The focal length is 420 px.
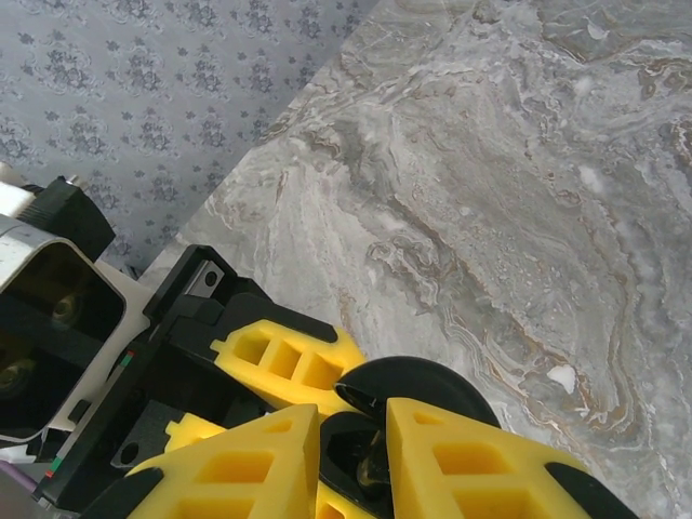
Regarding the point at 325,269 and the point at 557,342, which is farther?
the point at 325,269

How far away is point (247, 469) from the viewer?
2.85 inches

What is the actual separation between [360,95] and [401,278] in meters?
0.283

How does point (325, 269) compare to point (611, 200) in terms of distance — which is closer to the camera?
point (611, 200)

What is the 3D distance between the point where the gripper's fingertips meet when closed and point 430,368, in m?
0.022

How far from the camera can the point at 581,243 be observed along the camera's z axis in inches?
14.08

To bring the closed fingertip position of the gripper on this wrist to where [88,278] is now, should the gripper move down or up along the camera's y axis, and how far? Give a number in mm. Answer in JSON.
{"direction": "up", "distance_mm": 30}

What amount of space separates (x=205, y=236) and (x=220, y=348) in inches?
20.26

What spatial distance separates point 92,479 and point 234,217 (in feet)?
1.630

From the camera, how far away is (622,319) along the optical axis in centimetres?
32.1

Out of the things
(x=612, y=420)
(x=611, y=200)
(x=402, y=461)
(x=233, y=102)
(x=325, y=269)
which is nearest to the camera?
(x=402, y=461)

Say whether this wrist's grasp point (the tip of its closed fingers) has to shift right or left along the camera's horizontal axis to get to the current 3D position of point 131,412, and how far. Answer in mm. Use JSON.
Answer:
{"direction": "left", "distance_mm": 65}

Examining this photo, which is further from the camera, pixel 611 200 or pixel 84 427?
pixel 611 200

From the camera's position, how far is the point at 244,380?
12.0 cm

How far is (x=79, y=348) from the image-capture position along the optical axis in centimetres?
12.2

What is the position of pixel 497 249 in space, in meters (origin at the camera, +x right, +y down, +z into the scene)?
(0.139, -0.009, 0.391)

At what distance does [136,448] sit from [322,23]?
686 millimetres

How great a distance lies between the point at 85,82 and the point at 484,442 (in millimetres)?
618

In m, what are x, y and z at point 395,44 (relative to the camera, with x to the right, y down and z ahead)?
(0.065, -0.295, 0.579)

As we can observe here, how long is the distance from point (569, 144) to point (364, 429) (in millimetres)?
390

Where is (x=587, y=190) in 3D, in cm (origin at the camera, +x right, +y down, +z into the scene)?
(21.3, -6.0, 37.2)

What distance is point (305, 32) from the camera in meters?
0.652

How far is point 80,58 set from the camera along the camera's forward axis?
50.1 centimetres

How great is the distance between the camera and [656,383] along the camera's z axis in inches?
11.61

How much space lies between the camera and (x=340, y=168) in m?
0.533

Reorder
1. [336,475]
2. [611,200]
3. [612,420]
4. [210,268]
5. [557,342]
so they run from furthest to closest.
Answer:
[611,200]
[557,342]
[612,420]
[210,268]
[336,475]

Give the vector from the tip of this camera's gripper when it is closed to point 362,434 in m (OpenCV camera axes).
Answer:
(0.003, 0.008, 0.011)
